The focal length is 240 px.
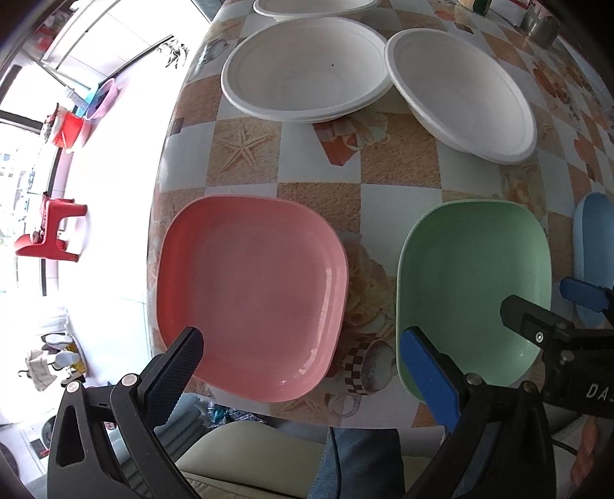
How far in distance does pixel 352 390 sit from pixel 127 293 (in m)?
1.150

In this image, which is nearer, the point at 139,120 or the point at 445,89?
the point at 445,89

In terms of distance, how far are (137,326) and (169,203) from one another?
1026 mm

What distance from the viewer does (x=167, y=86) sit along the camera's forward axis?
91.7 centimetres

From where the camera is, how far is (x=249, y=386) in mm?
168

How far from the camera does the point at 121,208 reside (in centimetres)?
92.9

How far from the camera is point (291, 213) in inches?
6.38

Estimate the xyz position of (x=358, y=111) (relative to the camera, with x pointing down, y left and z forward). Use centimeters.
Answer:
(-12.9, -5.0, 17.1)

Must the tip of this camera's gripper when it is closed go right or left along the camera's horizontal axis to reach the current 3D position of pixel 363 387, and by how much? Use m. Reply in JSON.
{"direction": "right", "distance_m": 0.051}

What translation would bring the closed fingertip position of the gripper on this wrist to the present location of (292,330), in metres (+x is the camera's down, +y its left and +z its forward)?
(0.018, 0.006, 0.043)

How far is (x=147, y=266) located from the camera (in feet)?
0.681

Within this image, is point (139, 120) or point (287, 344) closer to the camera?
point (287, 344)

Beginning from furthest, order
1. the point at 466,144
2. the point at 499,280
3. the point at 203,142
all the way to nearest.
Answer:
the point at 203,142 > the point at 499,280 > the point at 466,144

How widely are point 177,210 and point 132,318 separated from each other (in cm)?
105.2

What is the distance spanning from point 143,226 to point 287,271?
101.1cm

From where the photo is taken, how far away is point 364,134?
6.72 inches

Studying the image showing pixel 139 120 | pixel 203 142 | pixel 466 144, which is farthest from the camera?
pixel 139 120

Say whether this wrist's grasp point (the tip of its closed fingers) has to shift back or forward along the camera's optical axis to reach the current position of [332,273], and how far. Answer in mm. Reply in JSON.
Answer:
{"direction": "forward", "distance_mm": 33}

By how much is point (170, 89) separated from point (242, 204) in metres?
1.364

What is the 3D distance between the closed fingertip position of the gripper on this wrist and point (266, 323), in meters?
0.056

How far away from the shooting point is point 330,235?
0.153 metres

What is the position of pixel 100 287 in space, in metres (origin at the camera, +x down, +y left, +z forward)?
(0.149, 1.134, 0.971)

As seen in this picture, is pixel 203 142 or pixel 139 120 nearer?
pixel 203 142

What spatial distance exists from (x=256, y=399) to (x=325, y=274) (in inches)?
4.34

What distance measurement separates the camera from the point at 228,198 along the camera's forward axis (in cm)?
16.4

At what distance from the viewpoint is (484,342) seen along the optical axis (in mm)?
145

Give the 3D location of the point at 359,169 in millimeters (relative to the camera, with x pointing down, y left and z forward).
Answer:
(-72, -46, 172)
